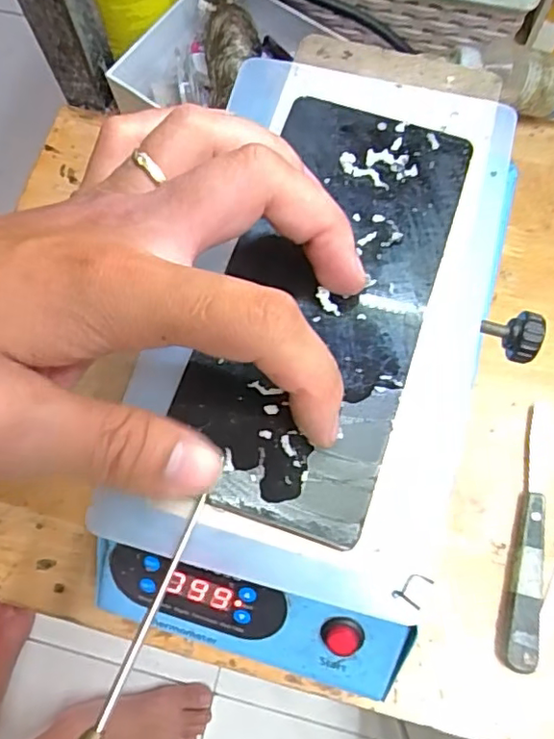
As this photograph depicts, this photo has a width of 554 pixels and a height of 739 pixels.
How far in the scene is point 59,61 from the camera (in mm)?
356

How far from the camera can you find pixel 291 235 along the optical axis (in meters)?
0.18

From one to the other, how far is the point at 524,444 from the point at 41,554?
26.4 centimetres

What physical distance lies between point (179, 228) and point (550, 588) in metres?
0.26

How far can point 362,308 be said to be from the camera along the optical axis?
19.6cm

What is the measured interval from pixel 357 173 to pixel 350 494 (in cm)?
11.2

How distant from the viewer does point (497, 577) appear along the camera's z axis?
299 millimetres

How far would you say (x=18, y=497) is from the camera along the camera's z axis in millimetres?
317

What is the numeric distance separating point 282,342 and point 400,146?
4.01 inches

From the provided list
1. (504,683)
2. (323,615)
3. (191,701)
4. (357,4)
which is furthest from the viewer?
(191,701)

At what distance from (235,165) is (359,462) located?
0.316 feet

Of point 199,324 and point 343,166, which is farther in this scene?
point 343,166

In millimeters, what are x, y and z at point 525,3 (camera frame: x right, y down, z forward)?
(128, -188, 303)

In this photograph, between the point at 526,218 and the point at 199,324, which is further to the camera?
the point at 526,218

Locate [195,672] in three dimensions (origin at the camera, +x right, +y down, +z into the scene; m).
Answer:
(-0.131, 0.486, 0.947)

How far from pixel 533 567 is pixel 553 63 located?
271 millimetres

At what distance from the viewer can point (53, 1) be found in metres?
0.31

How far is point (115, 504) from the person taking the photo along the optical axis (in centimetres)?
18.3

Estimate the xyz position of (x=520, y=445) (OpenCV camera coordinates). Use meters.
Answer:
(0.131, 0.041, 0.318)

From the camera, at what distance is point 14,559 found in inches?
12.19

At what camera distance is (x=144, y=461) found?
0.552ft

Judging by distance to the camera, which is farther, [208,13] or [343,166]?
[208,13]

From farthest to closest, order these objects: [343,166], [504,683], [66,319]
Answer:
[504,683] > [343,166] > [66,319]
